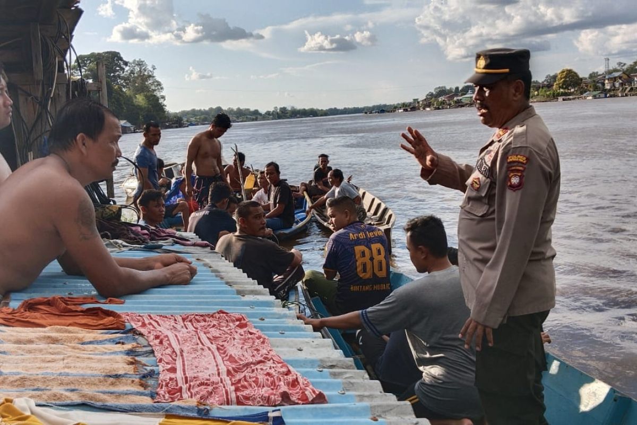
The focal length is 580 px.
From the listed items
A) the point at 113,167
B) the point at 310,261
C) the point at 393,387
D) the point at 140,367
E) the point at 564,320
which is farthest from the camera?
the point at 310,261

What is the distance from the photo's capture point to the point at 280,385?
2377mm

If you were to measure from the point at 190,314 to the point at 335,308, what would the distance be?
332 centimetres

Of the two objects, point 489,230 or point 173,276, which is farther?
point 173,276

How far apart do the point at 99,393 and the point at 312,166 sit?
1648 inches

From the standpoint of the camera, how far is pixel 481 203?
285 cm

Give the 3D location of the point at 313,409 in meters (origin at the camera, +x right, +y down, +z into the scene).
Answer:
(-0.02, 0.76, 2.23)

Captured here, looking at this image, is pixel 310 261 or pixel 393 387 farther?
pixel 310 261

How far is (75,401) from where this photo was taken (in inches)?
83.0

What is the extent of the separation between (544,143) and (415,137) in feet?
3.03

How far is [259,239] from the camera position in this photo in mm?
6012

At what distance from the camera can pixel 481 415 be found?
12.9ft

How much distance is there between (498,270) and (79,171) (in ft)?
8.33

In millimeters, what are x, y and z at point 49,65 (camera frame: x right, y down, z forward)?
(-3582, -1962, 7707)

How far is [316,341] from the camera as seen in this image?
306cm

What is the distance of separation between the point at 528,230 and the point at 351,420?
1156 mm

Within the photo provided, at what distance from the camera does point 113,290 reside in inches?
141

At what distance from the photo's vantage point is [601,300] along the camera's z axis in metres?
11.0

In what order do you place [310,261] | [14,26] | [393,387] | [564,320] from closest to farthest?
[393,387], [14,26], [564,320], [310,261]

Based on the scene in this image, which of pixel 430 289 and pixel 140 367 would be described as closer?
pixel 140 367

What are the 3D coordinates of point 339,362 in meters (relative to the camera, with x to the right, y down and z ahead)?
(0.10, 0.72, 2.80)

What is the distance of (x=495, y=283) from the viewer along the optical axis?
104 inches

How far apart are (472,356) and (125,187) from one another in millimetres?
16686
